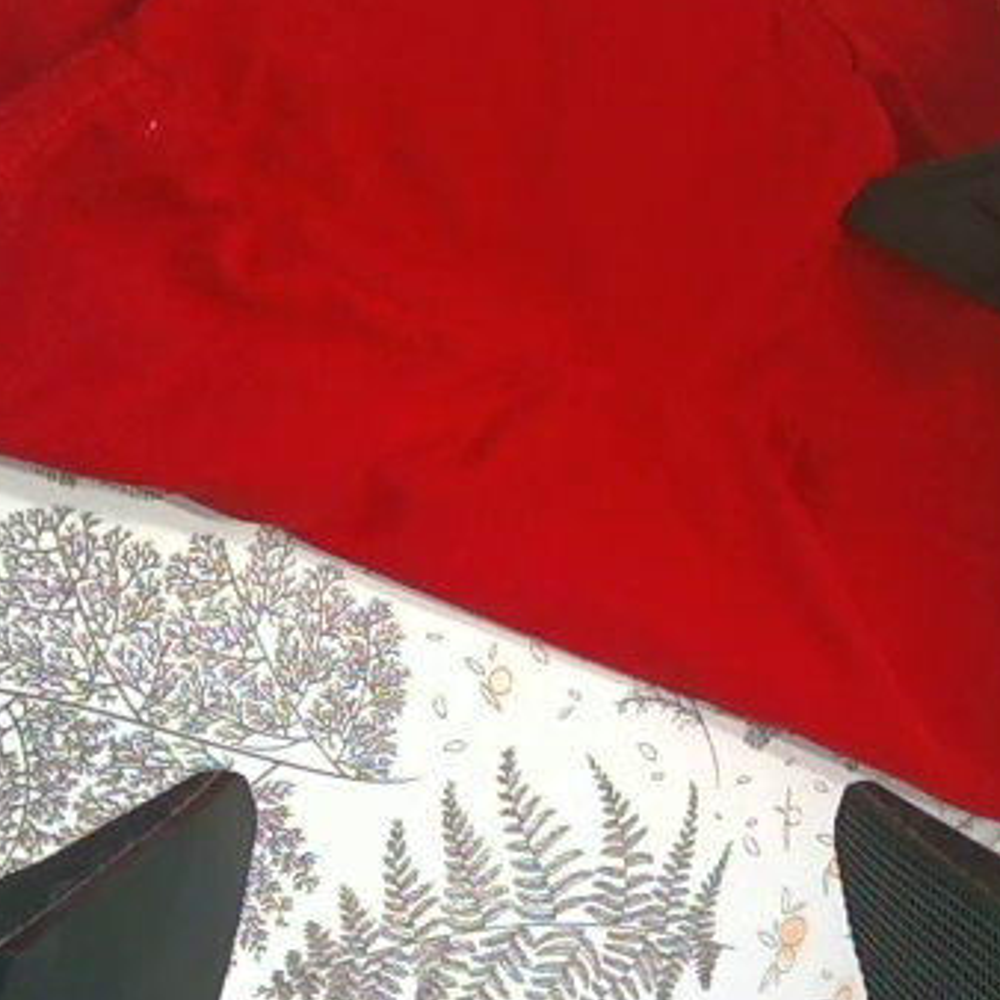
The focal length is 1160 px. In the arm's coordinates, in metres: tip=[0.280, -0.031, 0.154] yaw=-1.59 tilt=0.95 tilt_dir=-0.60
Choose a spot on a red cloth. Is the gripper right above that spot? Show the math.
Red cloth: pixel (439, 258)
Going straight down, the gripper lands at: (162, 675)
Offset right in the image ≈ 0.061 m
Offset up in the image ≈ 0.095 m
Image right, in the arm's axes = (cos(yaw), sin(yaw)) = (cos(-1.59), sin(-1.59)) = (-0.019, -1.000)
Image up, in the arm's axes = (-sin(yaw), cos(yaw)) = (1.000, -0.019)
Move = offset right × image right + offset up × image up = 0.061 × (-0.019, -1.000) + 0.095 × (1.000, -0.019) = (0.094, -0.063) m
New position = tip + move = (0.280, -0.031) + (0.094, -0.063) = (0.374, -0.094) m
Length of the move = √(0.094² + (-0.063)²) = 0.113 m
Lined up (within 0.02 m)? 0.113 ≥ 0.02, so no
